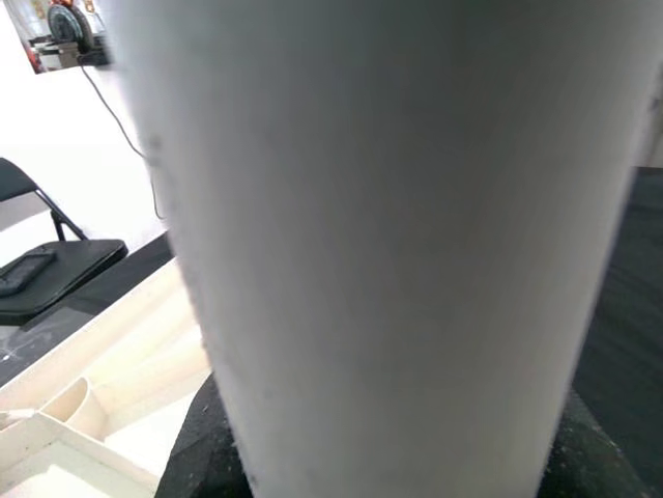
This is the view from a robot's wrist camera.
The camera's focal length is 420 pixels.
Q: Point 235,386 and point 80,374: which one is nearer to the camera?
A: Point 235,386 is in front.
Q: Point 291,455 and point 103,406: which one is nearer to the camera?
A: Point 291,455 is in front.
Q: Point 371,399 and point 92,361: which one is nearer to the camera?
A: Point 371,399 is in front.
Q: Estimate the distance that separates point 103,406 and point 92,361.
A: I'd say 6.5 cm.
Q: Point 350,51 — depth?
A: 3.9 cm from the camera.
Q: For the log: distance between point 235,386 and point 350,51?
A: Around 4.8 cm.
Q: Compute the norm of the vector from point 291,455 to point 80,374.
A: approx 41.2 cm
